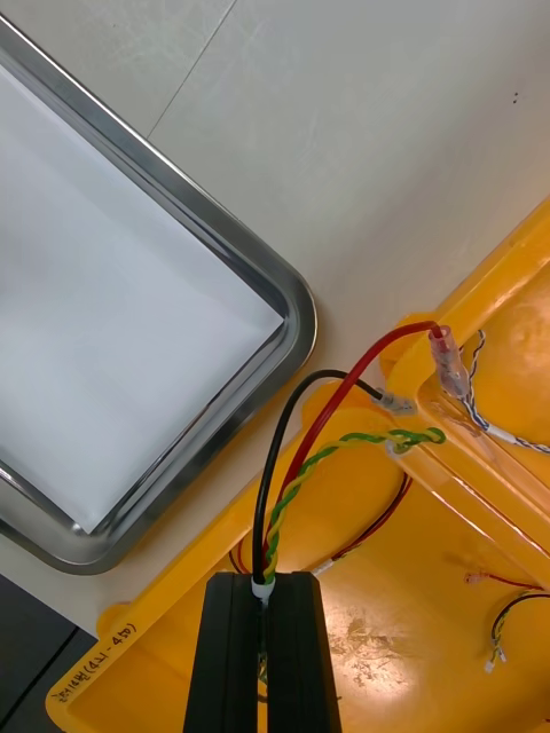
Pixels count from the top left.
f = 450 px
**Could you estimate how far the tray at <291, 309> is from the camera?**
about 245 millimetres

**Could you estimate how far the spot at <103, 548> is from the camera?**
about 304 millimetres

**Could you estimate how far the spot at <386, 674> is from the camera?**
about 345 millimetres

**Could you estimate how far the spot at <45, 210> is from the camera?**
about 262 millimetres

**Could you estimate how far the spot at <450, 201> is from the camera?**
about 245 millimetres

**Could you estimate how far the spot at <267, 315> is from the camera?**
about 267 millimetres

